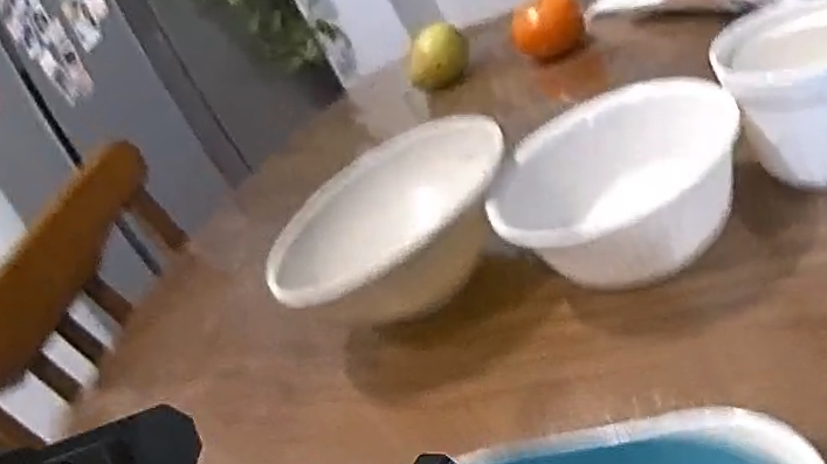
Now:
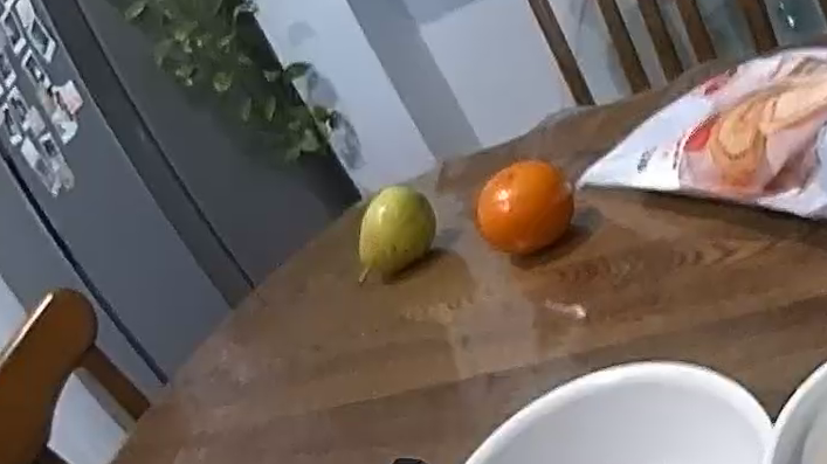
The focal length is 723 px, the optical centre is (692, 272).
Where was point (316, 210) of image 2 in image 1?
[313, 116]
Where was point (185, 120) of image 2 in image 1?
[199, 29]
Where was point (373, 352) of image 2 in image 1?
hidden
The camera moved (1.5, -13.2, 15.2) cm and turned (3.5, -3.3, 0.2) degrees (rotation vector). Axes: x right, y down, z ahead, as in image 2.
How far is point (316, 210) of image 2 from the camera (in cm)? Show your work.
Same point in image 1: (313, 116)
Lens distortion: too large to triangulate
Depth ≈ 139.0 cm
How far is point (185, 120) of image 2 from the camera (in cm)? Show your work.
Same point in image 1: (199, 29)
Lens distortion: too large to triangulate
Depth ≈ 108.2 cm
